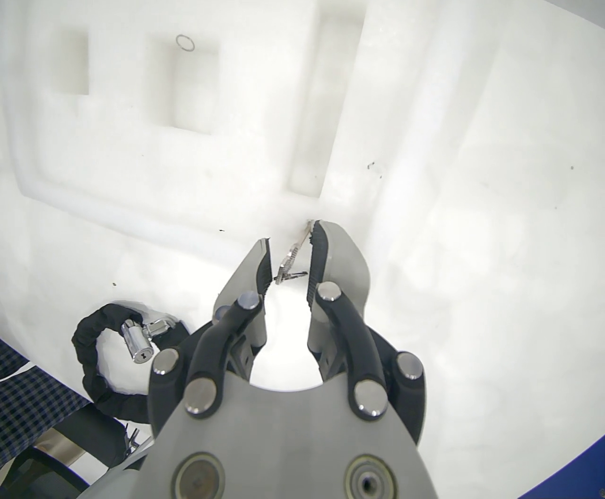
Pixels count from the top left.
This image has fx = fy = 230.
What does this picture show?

A two-fingered gripper reaches over a white surface with recesses in it, with small metal items between its fingertips and a black lock with a silver cylinder lying to the left.

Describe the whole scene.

A grey and black robotic gripper points into the view from the bottom, over a white molded surface with rectangular recesses and some dark specks. Small metal items sit between its fingertips, and a thin ring lies by one of the recesses. At the left are a black fabric-covered lock and some dark checked cloth, and a blue area shows in the bottom right corner.

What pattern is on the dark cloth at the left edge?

It has a checked pattern.

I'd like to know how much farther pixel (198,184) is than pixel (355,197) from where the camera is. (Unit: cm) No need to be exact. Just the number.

2

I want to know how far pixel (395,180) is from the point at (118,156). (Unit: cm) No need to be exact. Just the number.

19

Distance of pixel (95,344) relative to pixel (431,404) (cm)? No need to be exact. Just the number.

41

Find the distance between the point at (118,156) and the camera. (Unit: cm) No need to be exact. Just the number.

16

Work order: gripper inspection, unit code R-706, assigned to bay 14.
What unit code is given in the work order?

The unit code is R-706.

